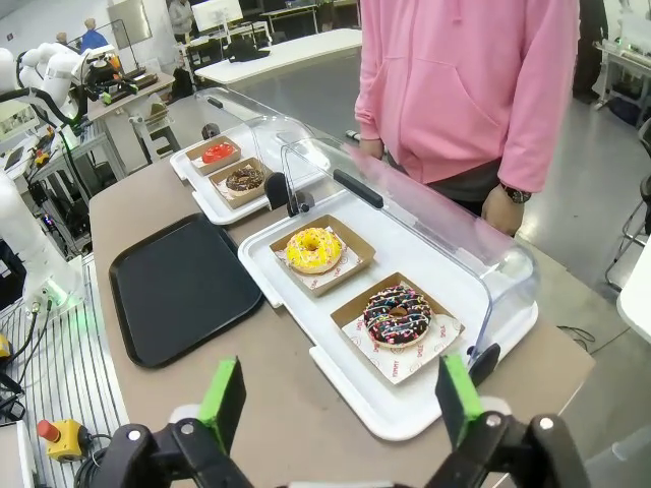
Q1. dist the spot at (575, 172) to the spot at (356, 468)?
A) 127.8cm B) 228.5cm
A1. B

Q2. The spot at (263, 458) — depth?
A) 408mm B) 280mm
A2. A

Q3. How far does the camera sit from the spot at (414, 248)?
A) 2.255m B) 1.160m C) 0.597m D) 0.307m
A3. C

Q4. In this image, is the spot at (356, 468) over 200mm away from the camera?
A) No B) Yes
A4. B

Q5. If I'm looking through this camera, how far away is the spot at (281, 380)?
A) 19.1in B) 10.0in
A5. A

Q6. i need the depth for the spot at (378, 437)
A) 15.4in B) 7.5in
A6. A

